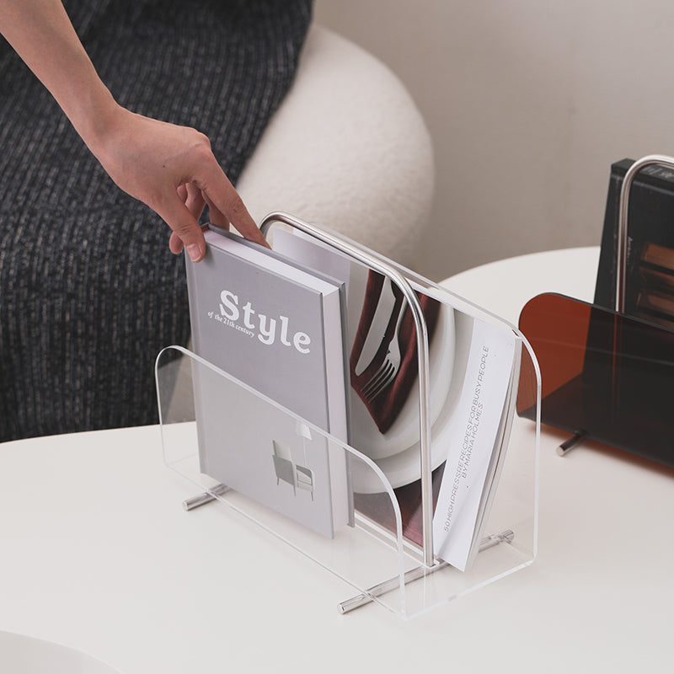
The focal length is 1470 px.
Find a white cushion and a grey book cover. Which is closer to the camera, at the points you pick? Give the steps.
White cushion: pixel (346, 152), depth ≈ 203.1 cm
Grey book cover: pixel (275, 365), depth ≈ 114.1 cm
Depths: 114.1 < 203.1
Closer to the camera: grey book cover
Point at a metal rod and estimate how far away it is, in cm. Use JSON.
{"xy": [421, 356], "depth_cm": 106.2}
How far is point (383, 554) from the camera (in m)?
1.141
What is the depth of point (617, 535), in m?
1.163
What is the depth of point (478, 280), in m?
1.538
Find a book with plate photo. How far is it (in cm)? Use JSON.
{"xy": [395, 398], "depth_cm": 111.8}
